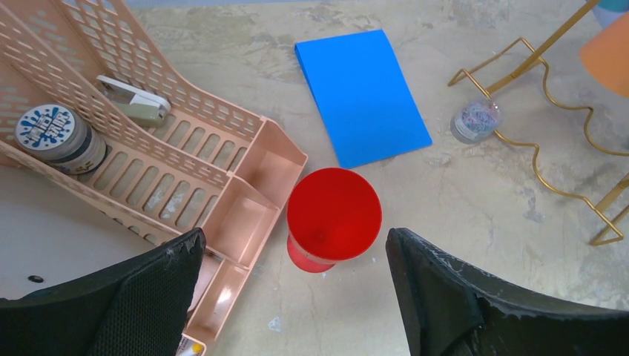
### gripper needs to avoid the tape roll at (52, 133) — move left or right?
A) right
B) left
A

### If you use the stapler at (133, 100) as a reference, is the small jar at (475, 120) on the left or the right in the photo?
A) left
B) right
B

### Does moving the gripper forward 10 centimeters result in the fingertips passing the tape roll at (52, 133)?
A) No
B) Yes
A

